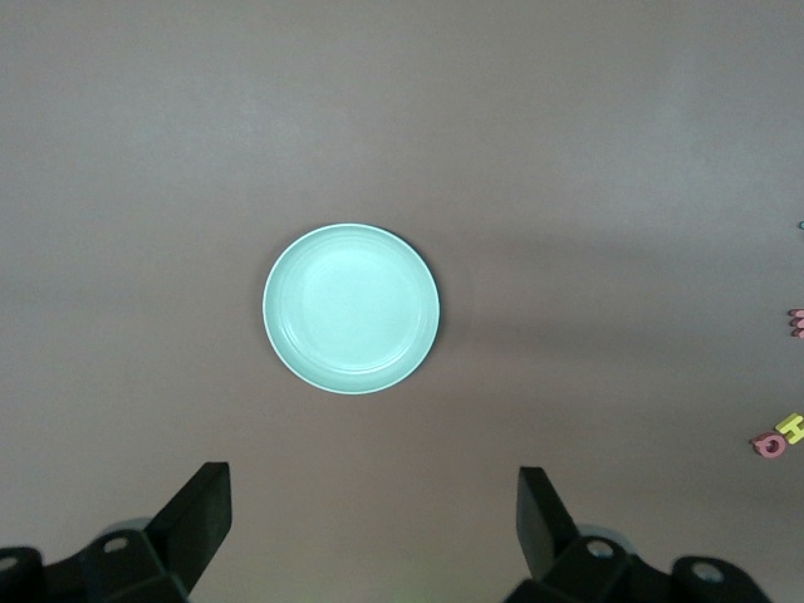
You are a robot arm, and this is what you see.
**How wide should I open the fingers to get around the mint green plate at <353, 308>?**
My estimate is 20.0 centimetres.

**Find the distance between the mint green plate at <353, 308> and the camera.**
The camera is 57.0 centimetres from the mint green plate at <353, 308>.

